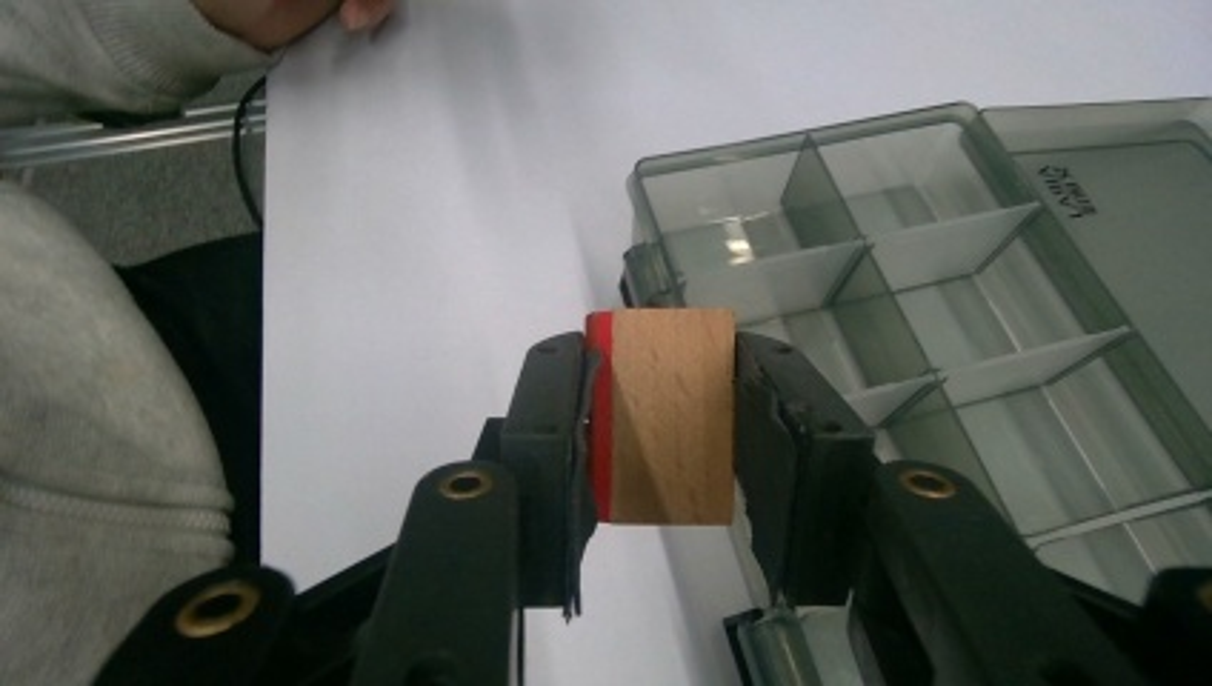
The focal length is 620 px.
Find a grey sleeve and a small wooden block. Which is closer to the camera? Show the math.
Grey sleeve: pixel (124, 55), depth ≈ 26.5 cm
Small wooden block: pixel (661, 407), depth ≈ 8.8 cm
Depths: 8.8 < 26.5
Closer: small wooden block
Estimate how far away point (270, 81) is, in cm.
28.5
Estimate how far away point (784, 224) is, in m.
0.248
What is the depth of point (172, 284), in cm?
32.7
